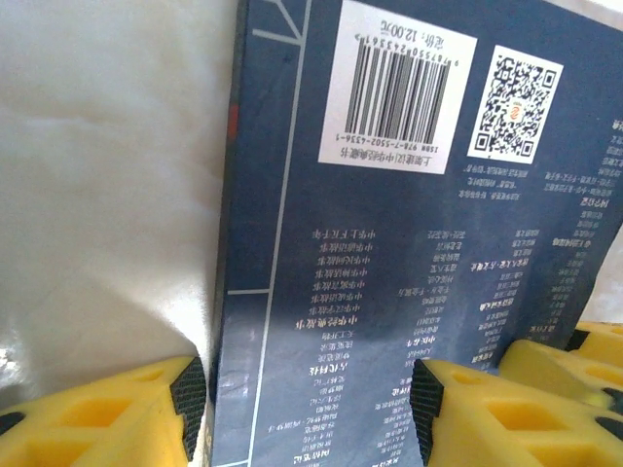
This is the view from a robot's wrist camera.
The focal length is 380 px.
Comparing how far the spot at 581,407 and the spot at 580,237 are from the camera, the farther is the spot at 580,237.
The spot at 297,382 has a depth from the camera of 97 mm.
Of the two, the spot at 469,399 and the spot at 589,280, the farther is the spot at 589,280.
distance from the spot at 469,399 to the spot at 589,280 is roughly 97 mm
